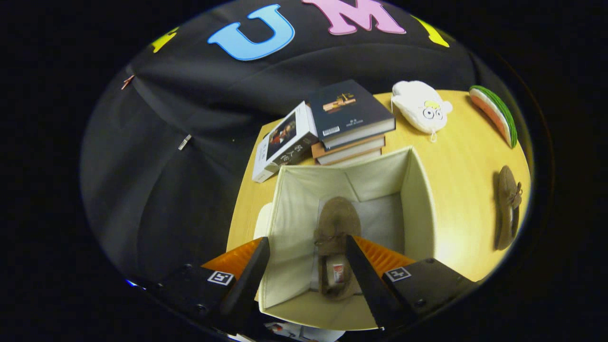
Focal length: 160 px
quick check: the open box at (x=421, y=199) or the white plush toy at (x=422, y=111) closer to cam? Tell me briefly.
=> The open box is nearer.
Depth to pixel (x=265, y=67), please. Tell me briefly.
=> Roughly 465 mm from the viewpoint.
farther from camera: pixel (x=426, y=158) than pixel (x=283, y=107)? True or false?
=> false
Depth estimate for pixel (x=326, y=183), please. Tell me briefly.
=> 272 mm, roughly.
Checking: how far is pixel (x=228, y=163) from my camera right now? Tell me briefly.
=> I'd say 898 mm.
